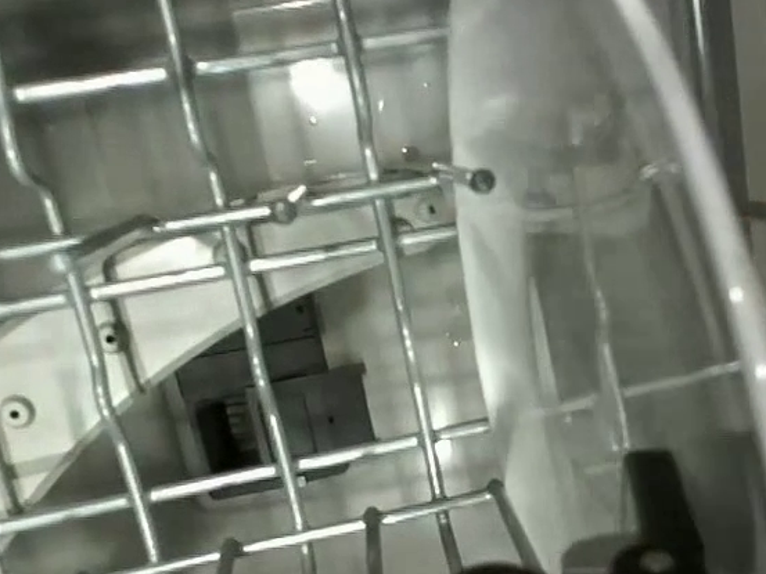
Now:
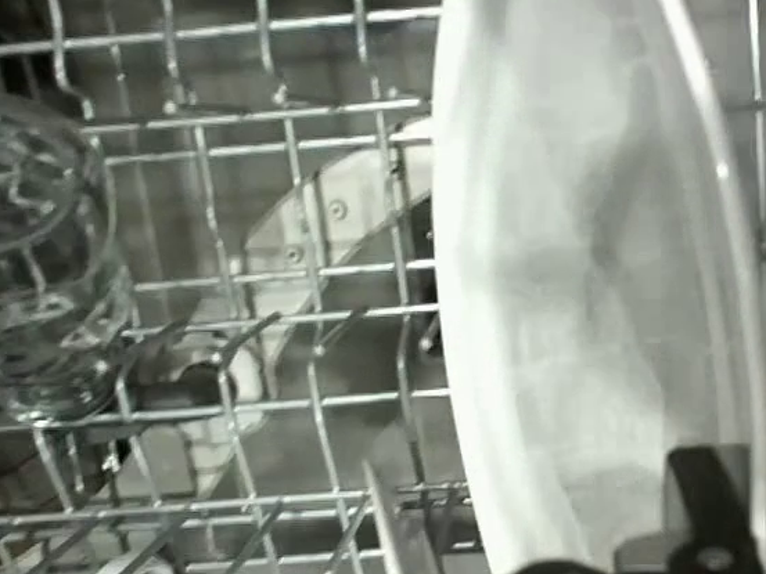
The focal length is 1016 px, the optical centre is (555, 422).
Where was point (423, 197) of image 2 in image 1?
[172, 368]
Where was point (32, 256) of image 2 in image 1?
out of view
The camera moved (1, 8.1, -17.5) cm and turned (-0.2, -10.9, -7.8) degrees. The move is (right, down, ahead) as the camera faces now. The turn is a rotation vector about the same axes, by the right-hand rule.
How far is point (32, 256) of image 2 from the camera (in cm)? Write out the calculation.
Same point in image 1: out of view, so can't triangulate
Estimated depth ≈ 34.0 cm
